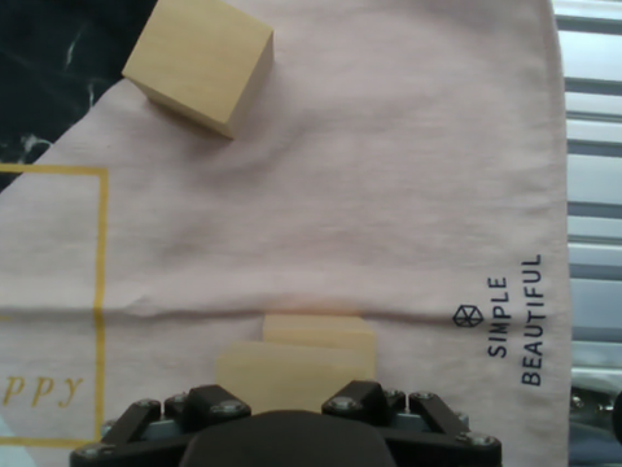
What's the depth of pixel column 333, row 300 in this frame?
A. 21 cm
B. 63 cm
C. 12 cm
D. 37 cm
D. 37 cm
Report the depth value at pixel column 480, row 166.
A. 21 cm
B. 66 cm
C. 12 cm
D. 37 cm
D. 37 cm
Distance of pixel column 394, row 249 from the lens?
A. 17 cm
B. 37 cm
B. 37 cm
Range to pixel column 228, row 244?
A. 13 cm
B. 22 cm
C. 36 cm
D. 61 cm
C. 36 cm
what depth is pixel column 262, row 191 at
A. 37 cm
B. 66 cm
A. 37 cm
